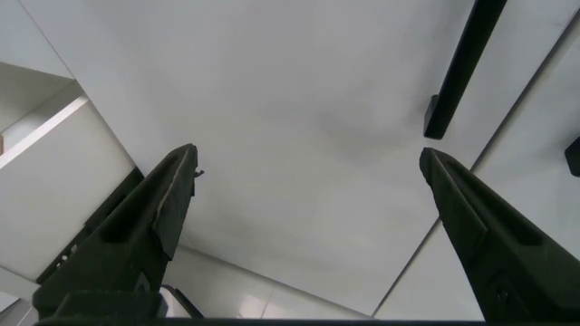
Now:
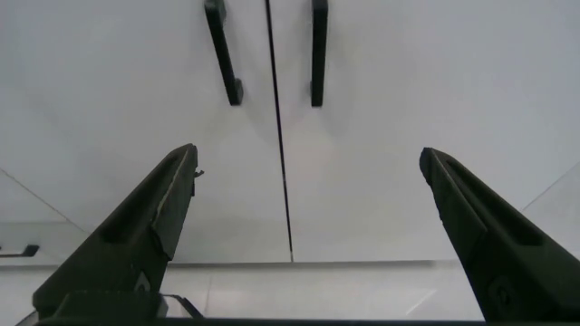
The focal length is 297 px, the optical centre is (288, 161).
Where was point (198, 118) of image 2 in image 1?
[348, 132]
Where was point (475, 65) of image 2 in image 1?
out of view
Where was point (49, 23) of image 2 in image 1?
out of view
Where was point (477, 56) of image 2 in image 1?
out of view
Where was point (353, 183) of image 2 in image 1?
hidden
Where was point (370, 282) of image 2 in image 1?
out of view
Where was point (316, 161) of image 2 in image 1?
hidden
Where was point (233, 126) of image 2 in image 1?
[391, 155]
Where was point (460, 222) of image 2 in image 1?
on the gripper
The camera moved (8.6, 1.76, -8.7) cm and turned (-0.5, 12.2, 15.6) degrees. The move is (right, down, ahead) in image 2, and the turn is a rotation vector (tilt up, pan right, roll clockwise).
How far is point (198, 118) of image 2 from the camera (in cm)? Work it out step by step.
Same point in image 1: (348, 132)
Lens distortion: small
Corrected for the turn = (348, 132) rotated by (0.5, -12.2, -15.6) degrees = (275, 124)
Shift in x = 275 - 198 = 77 px
Pixels from centre = 275 - 288 = -13 px
Depth = (focal length * move right - pixels from centre * move ahead) / shift = (297 * 8.6 - (-13) * (-8.7)) / 77 = (2554.2 - 113.1) / 77 = 2441.1 / 77 = 31.7 cm
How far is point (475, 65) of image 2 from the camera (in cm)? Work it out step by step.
Same point in image 1: out of view, so can't triangulate
Estimated depth ~ 26.3 cm
